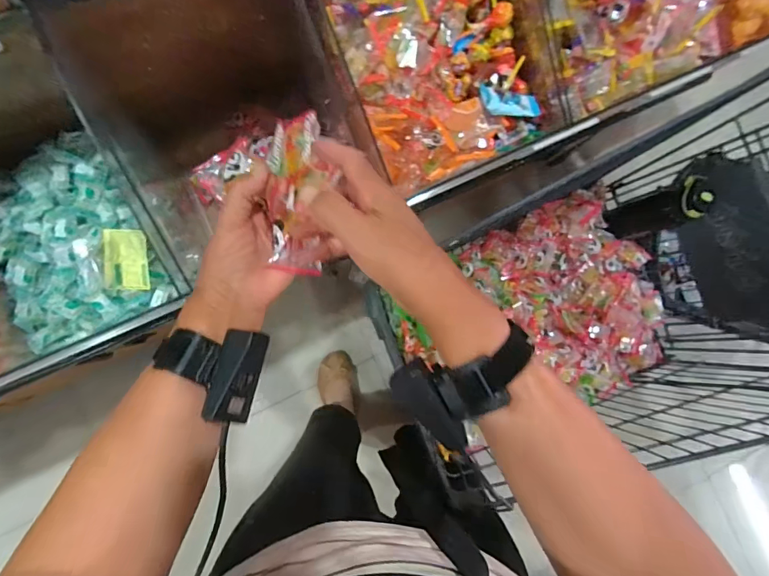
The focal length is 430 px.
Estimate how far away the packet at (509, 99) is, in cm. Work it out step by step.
Opposite edges: (480, 97), (541, 113)
Actual size ≈ 7.6 cm
Size in the image = √((541 - 480)² + (113 - 97)²) = 63 px
Distance = focal length · actual size / size in the image = 430 · 7.6 / 63 = 51.9 cm
